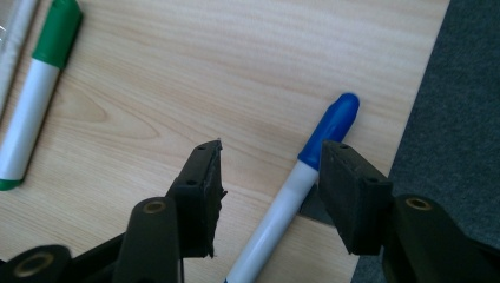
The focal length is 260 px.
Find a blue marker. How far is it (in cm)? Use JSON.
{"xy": [337, 120], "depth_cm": 14.3}
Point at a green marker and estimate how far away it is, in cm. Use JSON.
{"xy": [51, 54], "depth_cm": 16.5}
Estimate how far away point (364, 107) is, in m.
0.154
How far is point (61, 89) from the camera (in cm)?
17.8
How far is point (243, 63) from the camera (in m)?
0.164
